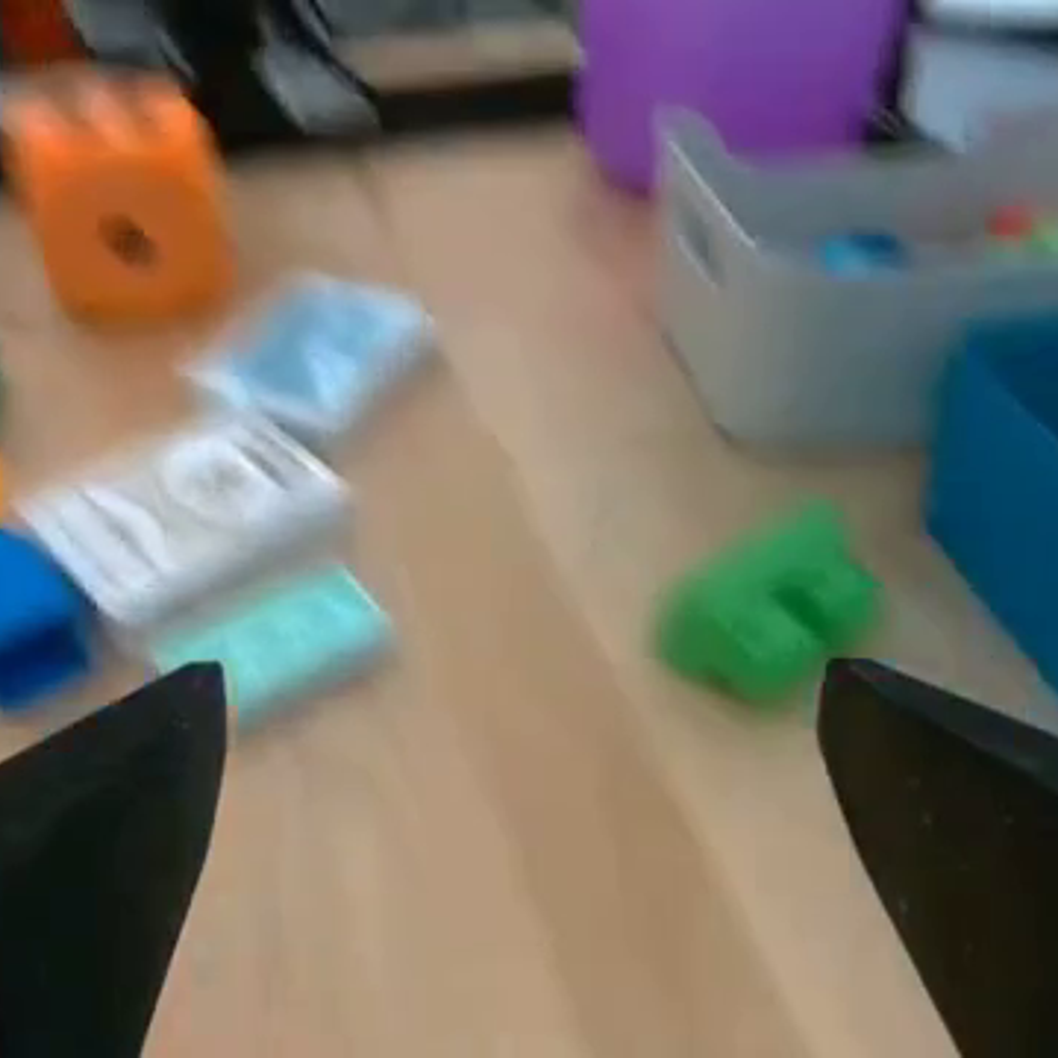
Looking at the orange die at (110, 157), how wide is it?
Roughly 81 millimeters.
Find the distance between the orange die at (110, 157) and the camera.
About 385 millimeters.
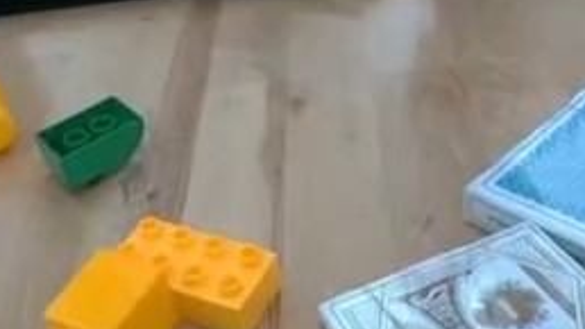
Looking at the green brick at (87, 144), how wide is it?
Roughly 50 millimeters.
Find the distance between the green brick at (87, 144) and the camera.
About 360 millimeters.
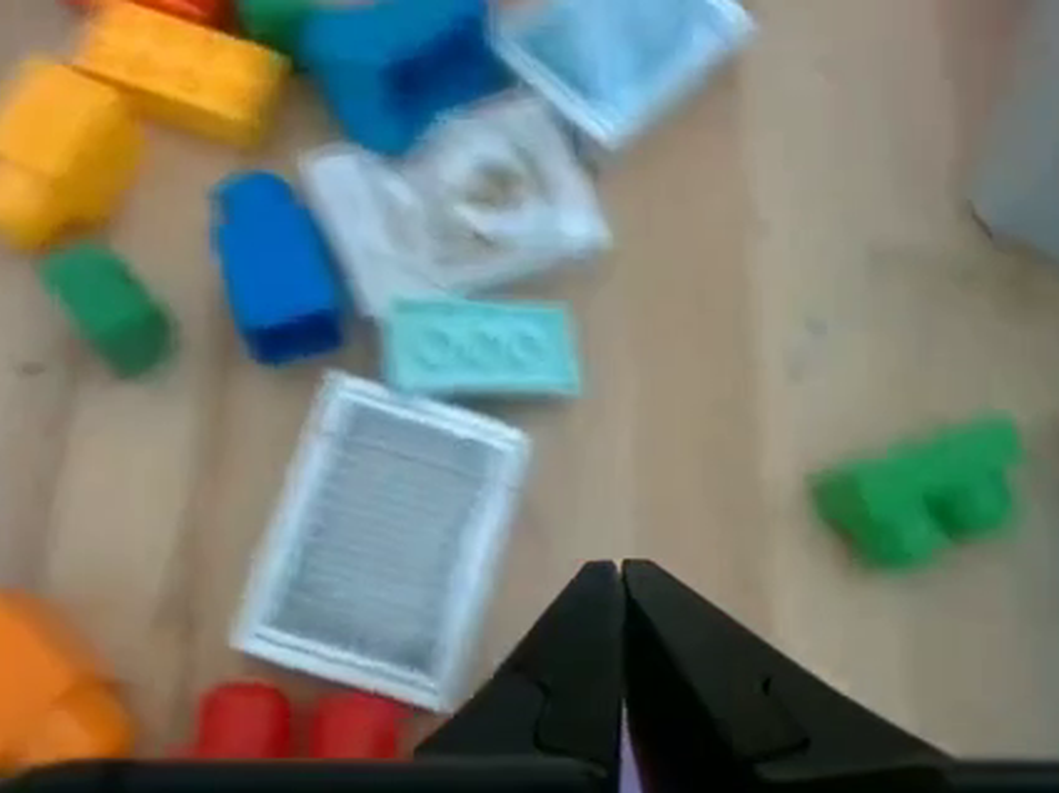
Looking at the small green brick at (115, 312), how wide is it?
Roughly 23 millimeters.
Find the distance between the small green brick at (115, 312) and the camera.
About 244 millimeters.
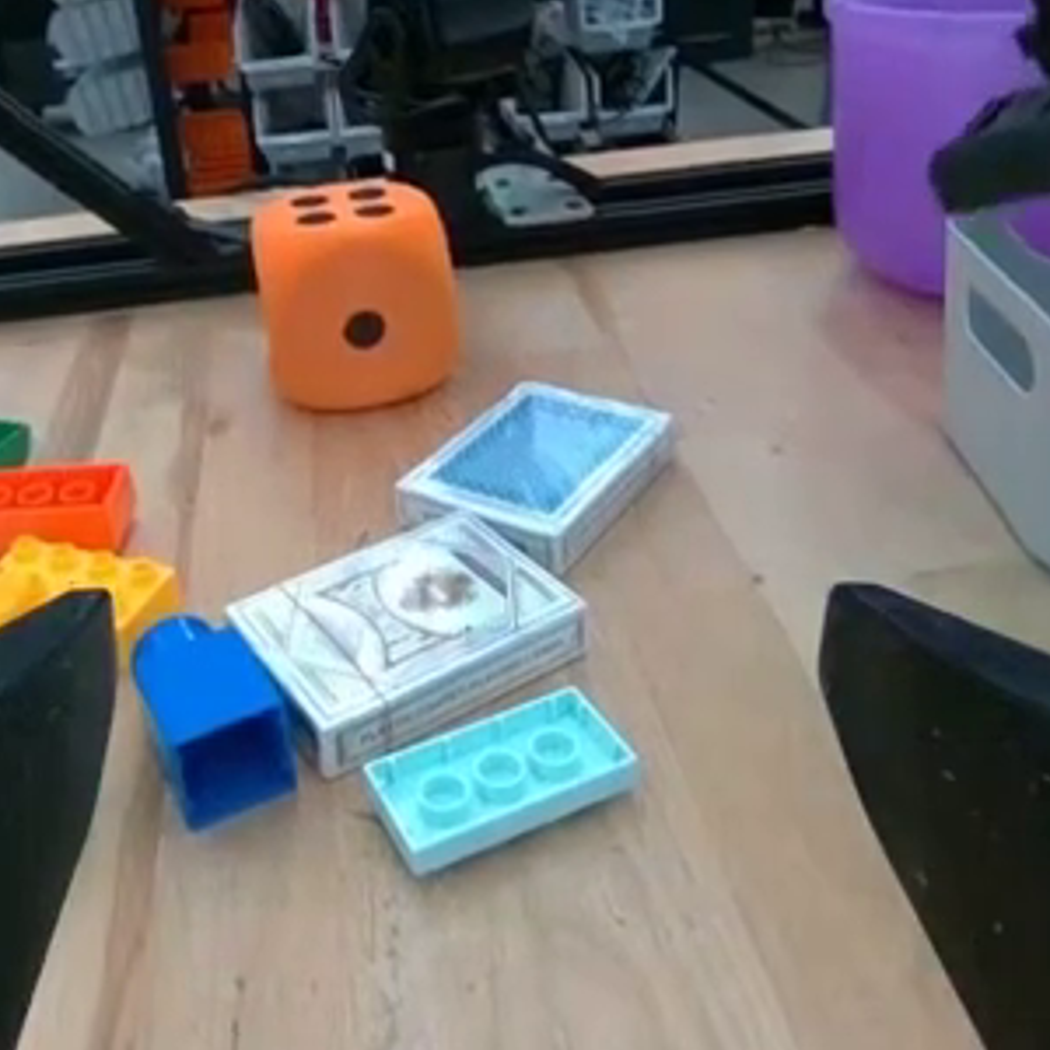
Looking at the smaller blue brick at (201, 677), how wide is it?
Roughly 33 millimeters.
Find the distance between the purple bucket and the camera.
About 461 millimeters.
